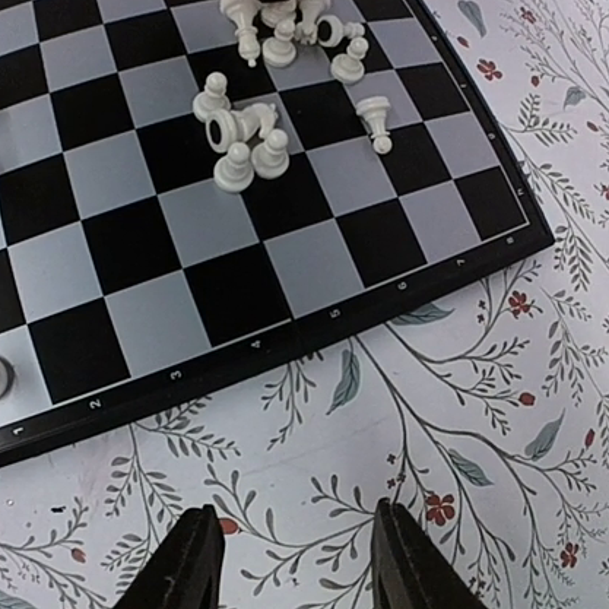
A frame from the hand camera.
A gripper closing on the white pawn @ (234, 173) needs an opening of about 1.5 centimeters.
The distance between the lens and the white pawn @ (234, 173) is 18.8 centimeters.
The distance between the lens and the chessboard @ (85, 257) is 17.7 centimeters.
